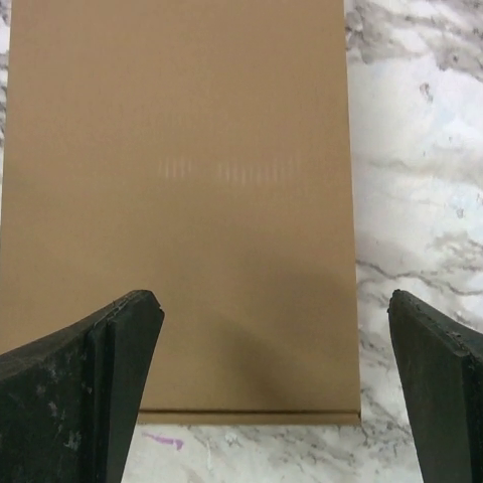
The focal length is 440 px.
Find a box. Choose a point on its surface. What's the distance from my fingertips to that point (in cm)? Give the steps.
Where the fingertips would meet: pixel (271, 299), depth ≈ 14.9 cm
Box: pixel (178, 175), depth ≈ 21.5 cm
Ahead = object depth - fingertip depth = 21.5 - 14.9 = 6.6 cm
Right of the fingertips ≈ -4.8 cm
Down from the fingertips ≈ -5.3 cm
Total distance = sqrt(ahead^2 + right^2 + down^2) = sqrt(6.6^2 + (-4.8)^2 + (-5.3)^2) = 9.7 cm
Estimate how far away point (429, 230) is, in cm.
25.7
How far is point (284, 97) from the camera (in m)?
0.214
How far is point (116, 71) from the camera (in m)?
0.225
